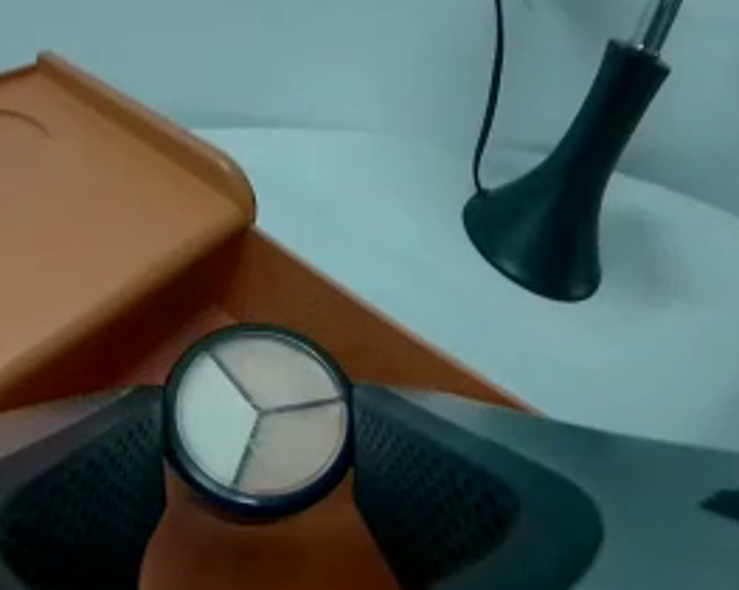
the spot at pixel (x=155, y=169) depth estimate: 0.13 m.
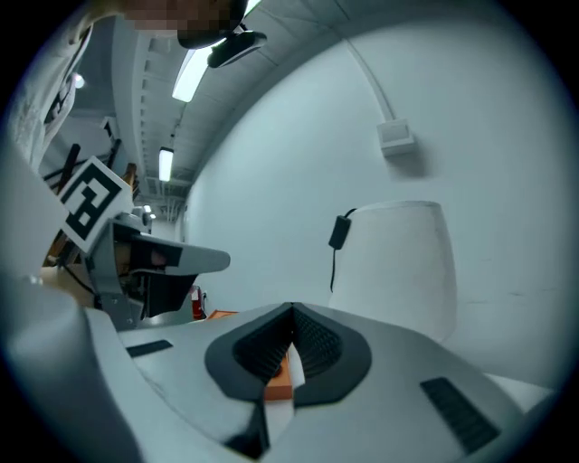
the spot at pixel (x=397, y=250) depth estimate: 0.13 m.
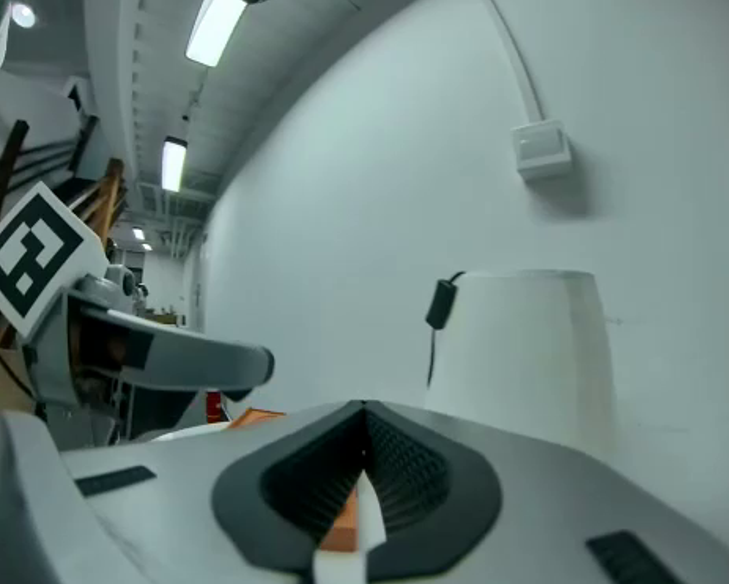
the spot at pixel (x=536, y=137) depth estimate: 0.27 m.
